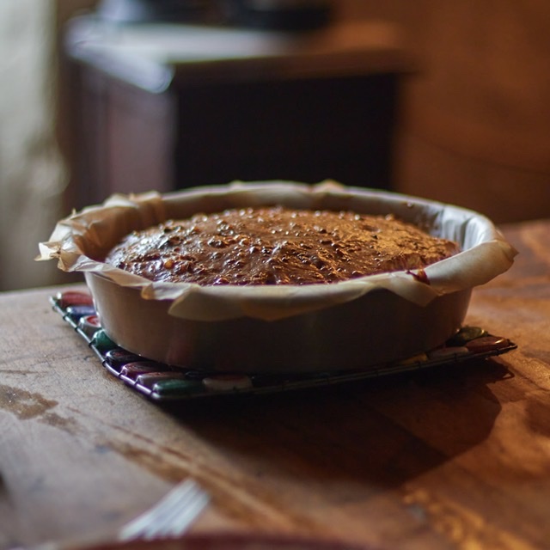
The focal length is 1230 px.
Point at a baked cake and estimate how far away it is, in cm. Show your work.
Position in the image: (278, 247)
Opposite edges: (107, 255), (455, 245)
Apparent span = √((455 - 107)² + (255 - 245)²) = 348 px
Physical span ≈ 21.9 cm
Distance = focal length × physical span / apparent span = 1230 × 21.9 / 348 = 77.4 cm
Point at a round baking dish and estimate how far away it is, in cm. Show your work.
Position in the image: (280, 308)
Opposite edges: (39, 257), (504, 271)
Apparent span = √((504 - 39)² + (271 - 257)²) = 465 px
Physical span ≈ 26.9 cm
Distance = focal length × physical span / apparent span = 1230 × 26.9 / 465 = 71.2 cm
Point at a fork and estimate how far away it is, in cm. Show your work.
Position in the image: (168, 514)
Opposite edges: (119, 540), (204, 491)
Apparent span = √((204 - 119)² + (540 - 491)²) = 98 px
Physical span ≈ 4.9 cm
Distance = focal length × physical span / apparent span = 1230 × 4.9 / 98 = 61.5 cm
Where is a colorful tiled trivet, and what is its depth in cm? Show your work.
Position in the image: (232, 384)
Opposite edges: (98, 357), (510, 350)
Apparent span = √((510 - 98)² + (357 - 350)²) = 412 px
Physical span ≈ 24.4 cm
Distance = focal length × physical span / apparent span = 1230 × 24.4 / 412 = 72.8 cm
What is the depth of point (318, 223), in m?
0.812
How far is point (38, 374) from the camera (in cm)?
75.0
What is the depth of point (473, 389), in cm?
73.6
